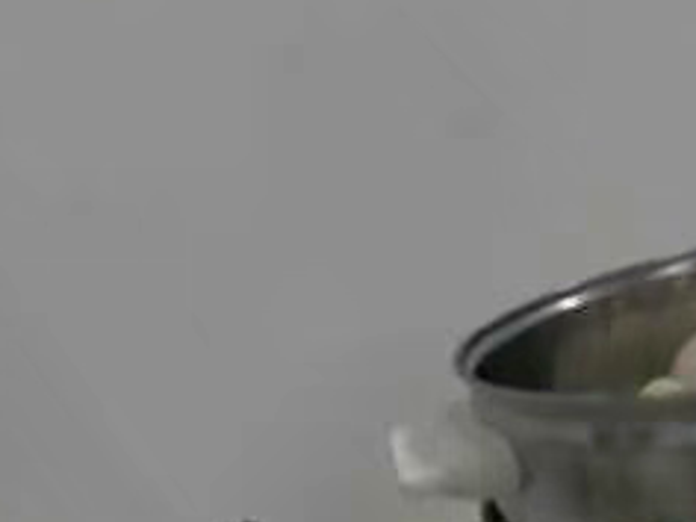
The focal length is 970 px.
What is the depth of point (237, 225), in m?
0.685
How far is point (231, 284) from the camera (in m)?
0.691
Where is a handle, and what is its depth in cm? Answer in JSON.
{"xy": [452, 461], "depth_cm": 37.3}
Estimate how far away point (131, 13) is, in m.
0.658
